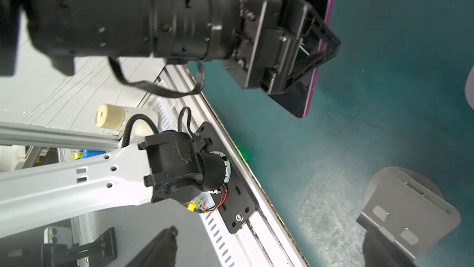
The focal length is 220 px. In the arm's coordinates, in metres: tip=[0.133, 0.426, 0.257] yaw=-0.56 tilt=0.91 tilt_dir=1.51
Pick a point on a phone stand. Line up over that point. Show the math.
Phone stand: at (407, 208)
Spot straight below the gripper: (363, 203)
Offset right in the image ≈ 0.051 m
Offset up in the image ≈ 0.002 m
Image right, in the arm's axes = (cos(yaw), sin(yaw)) = (cos(-0.56), sin(-0.56)) = (0.847, -0.531)
Image up, in the arm's axes = (-sin(yaw), cos(yaw)) = (0.531, 0.847)
Move = offset right × image right + offset up × image up = 0.051 × (0.847, -0.531) + 0.002 × (0.531, 0.847) = (0.044, -0.025) m
Goal = tip + move = (0.133, 0.426) + (0.044, -0.025) = (0.177, 0.401) m
Length of the move = √(0.044² + (-0.025)²) = 0.051 m
Already lined up (within 0.02 m)? 0.051 ≥ 0.02, so no
